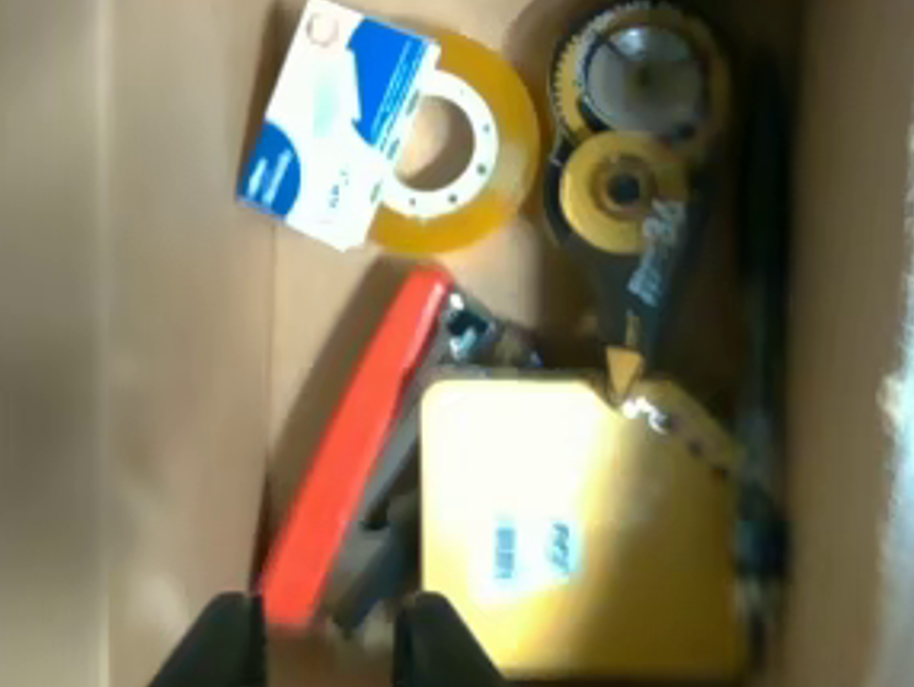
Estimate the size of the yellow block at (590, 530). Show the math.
True span ≈ 7.2 cm
Edge pixels: (423, 530), (730, 530)
Span in the image = 730 - 423 = 307 px
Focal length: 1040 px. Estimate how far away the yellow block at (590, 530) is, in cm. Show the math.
Distance = focal length × true span / span in the image = 1040 × 7.2 / 307 = 24.4 cm
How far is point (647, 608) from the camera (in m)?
0.252
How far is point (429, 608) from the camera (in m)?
0.090
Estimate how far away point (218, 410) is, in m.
0.249
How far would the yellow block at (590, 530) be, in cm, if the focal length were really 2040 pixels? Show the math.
Distance = focal length × true span / span in the image = 2040 × 7.2 / 307 = 47.8 cm
